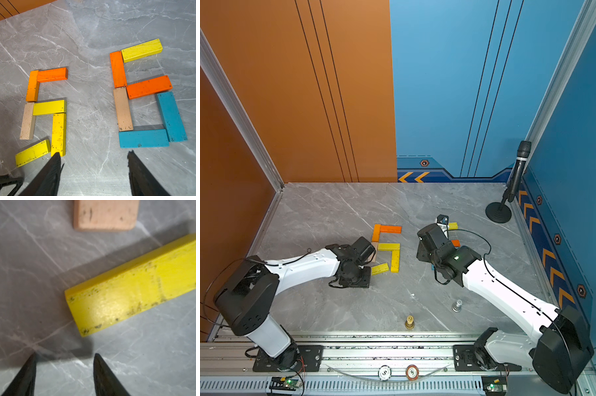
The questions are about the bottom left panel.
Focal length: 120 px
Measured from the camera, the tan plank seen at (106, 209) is 6 centimeters away.
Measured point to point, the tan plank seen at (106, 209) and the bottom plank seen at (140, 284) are 4 centimeters apart.
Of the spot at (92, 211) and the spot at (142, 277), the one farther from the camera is the spot at (142, 277).
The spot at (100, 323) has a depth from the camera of 8 centimeters.
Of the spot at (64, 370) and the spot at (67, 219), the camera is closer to the spot at (67, 219).
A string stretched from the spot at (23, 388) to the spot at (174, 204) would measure 13 centimeters.
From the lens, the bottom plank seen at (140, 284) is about 8 centimeters away.
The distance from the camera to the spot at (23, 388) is 6 centimeters.
